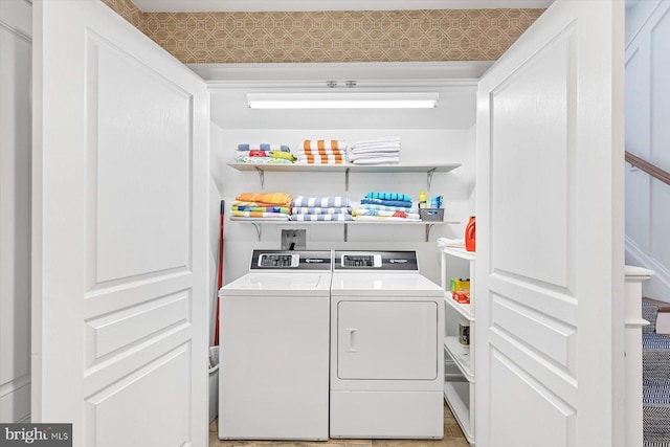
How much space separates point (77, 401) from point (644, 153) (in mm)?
3491

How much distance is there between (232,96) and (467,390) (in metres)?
2.66

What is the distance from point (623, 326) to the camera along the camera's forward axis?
94 centimetres

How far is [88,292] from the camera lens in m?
1.08

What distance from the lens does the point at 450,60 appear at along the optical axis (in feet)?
6.79

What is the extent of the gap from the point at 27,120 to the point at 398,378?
6.52ft

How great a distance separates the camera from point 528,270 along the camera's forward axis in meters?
1.31

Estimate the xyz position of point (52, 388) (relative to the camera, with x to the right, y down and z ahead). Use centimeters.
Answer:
(-75, 44, 97)

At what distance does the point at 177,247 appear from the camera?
155 centimetres

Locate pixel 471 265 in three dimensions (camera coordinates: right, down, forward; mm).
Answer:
(781, 240, 2076)

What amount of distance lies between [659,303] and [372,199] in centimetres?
188

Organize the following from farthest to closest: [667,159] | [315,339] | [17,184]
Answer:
[667,159]
[315,339]
[17,184]

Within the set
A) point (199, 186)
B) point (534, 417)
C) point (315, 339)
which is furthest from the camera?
point (315, 339)

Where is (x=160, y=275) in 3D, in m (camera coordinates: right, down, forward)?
(-0.69, 0.21, 1.44)

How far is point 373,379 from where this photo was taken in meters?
2.06

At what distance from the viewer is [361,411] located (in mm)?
2070

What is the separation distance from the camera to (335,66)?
203 cm

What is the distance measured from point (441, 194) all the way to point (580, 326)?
1944 mm

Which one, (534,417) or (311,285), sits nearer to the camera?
(534,417)

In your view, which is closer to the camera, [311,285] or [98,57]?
[98,57]

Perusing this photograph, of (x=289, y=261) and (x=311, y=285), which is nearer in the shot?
(x=311, y=285)

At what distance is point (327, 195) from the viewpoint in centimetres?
292

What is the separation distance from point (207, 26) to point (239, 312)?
5.47ft
